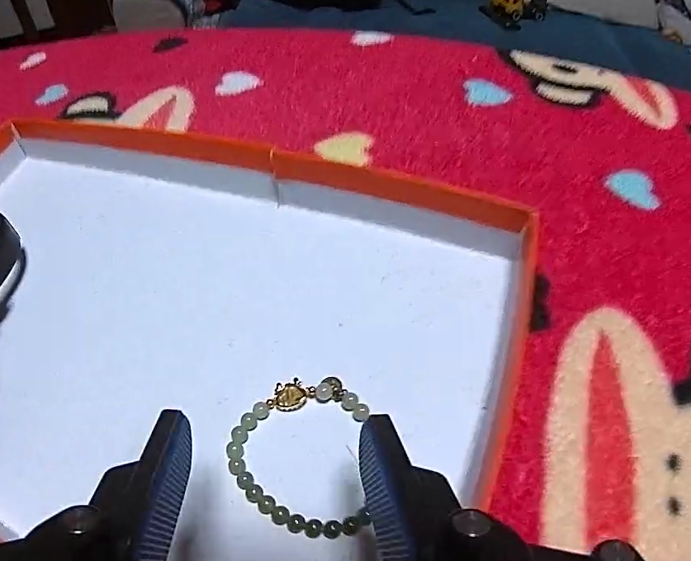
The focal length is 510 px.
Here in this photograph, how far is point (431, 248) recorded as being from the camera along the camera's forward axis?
0.219 metres

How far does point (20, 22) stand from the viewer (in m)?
1.981

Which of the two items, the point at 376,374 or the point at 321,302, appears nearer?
the point at 376,374

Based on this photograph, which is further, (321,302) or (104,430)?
(321,302)

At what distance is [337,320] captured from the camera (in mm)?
198

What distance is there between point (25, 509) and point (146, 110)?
259 mm

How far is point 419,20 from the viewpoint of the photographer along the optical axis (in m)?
1.153

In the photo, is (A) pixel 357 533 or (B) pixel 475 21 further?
(B) pixel 475 21

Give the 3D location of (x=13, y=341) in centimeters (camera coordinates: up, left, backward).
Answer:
(-2.8, 14.8, -19.1)

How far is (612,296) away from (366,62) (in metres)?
0.227

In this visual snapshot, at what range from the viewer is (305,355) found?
0.188 metres

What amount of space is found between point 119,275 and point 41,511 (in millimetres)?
111

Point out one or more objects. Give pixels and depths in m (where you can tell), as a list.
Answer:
- tray [402,195]: 0.212 m
- bracelet [295,462]

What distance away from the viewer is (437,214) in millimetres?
212

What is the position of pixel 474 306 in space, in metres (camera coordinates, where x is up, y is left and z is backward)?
(-0.010, -0.052, -0.201)

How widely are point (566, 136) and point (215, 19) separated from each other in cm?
118.8

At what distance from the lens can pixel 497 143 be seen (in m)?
0.267

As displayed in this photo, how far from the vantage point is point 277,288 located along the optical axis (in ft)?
0.682
